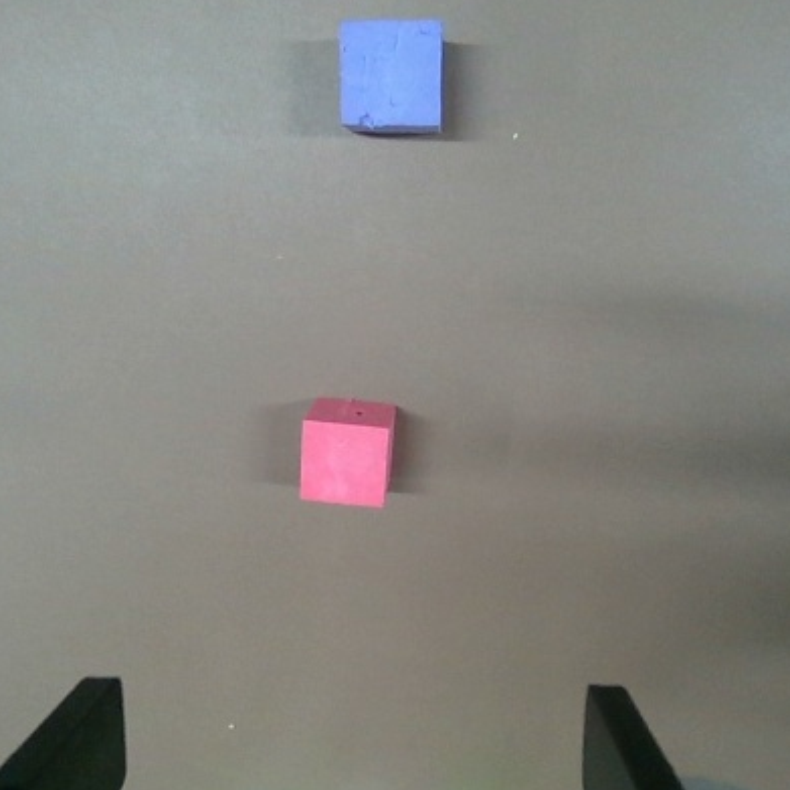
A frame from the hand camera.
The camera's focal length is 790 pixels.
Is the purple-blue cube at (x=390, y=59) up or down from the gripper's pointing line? up
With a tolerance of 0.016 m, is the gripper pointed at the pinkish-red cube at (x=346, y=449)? no
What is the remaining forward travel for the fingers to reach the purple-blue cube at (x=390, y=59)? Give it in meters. 0.325 m
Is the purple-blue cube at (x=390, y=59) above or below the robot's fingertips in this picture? above
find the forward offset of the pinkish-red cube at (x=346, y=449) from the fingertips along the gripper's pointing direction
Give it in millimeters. 377 mm
